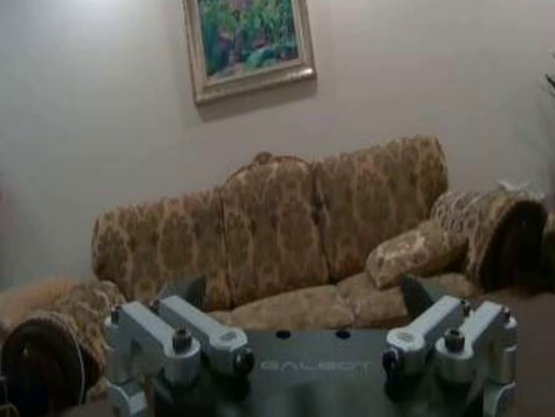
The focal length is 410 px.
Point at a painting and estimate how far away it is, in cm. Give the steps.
Pixel: (248, 21)
Edges: (188, 36), (308, 19)
Size in the image = √((308 − 188)² + (36 − 19)²) = 121 px
True size ≈ 78.7 cm
Depth = focal length × true size ÷ size in the image = 410 × 78.7 ÷ 121 = 266.7 cm
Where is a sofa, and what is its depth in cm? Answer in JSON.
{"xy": [291, 232], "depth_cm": 226.4}
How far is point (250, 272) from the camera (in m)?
2.21
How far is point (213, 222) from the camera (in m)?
2.30
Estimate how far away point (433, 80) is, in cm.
267.1
